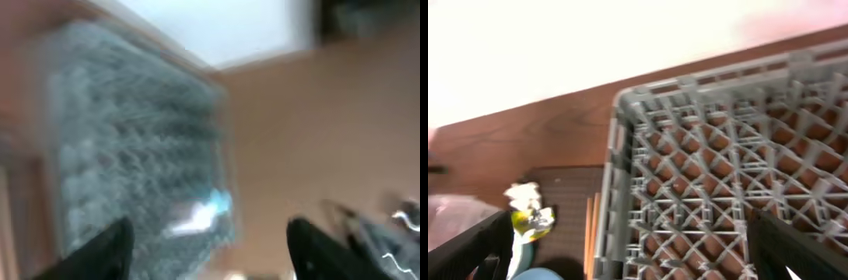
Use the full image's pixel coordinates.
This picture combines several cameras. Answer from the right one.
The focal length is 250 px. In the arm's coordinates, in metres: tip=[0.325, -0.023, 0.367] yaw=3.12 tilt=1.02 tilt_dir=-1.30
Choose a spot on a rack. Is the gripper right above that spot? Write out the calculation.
Rack: at (736, 156)
Spot straight below the gripper: (734, 272)
Offset right in the picture ~ 0.037 m
Offset up in the picture ~ 0.183 m
Picture right, in the arm's axes = (cos(yaw), sin(yaw)) = (cos(3.12), sin(3.12)) = (-1.000, 0.022)
Picture up, in the arm's axes = (-sin(yaw), cos(yaw)) = (-0.022, -1.000)
Move = offset right * picture right + offset up * picture up = 0.037 * (-1.000, 0.022) + 0.183 * (-0.022, -1.000) = (-0.041, -0.182) m
Goal = tip + move = (0.325, -0.023) + (-0.041, -0.182) = (0.284, -0.205) m
Distance to move = sqrt((-0.041)**2 + (-0.182)**2) = 0.187 m
Lined up (within 0.02 m)? 0.187 >= 0.02, so no
